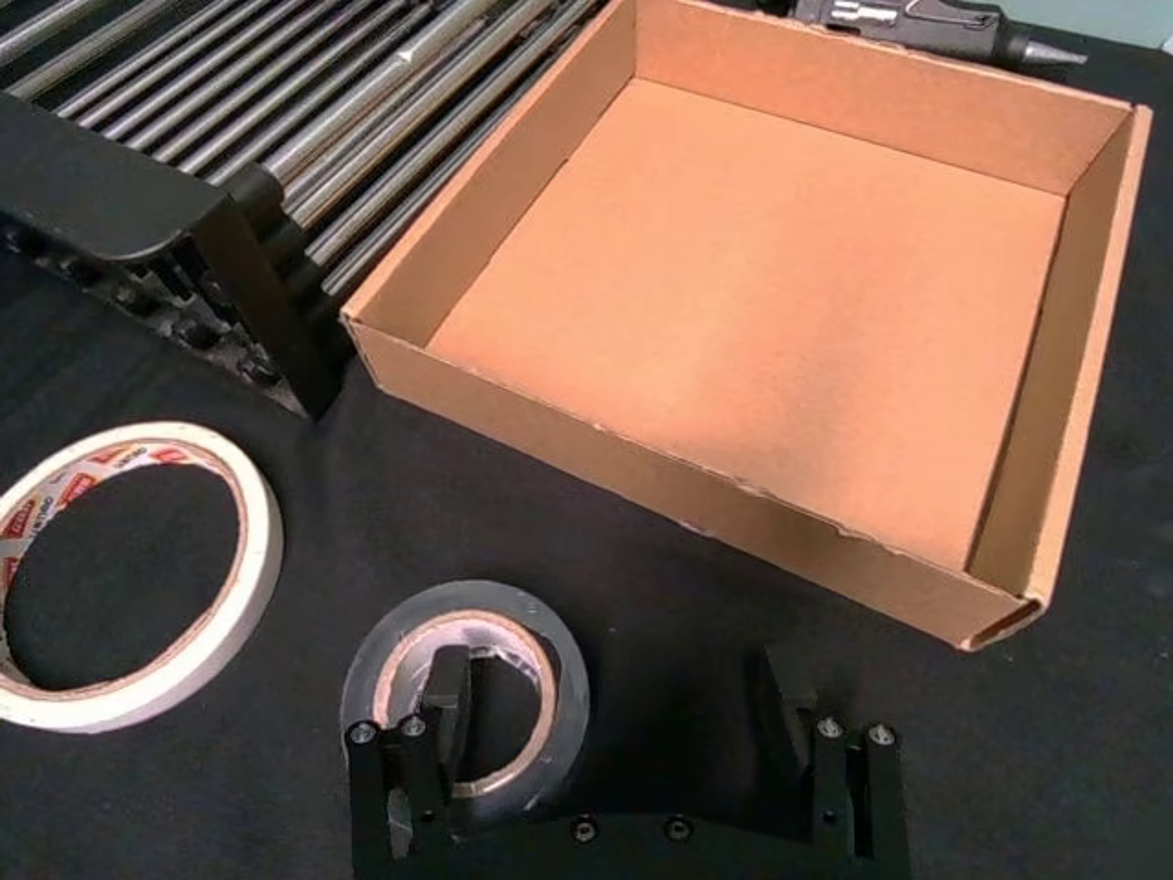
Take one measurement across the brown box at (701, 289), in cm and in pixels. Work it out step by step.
True span ≈ 20.1 cm
Edges: (421, 219), (1094, 388)
Apparent span = √((1094 - 421)² + (388 - 219)²) = 694 px
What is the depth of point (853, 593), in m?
0.199
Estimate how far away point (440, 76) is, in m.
0.231
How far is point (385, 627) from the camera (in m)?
0.183
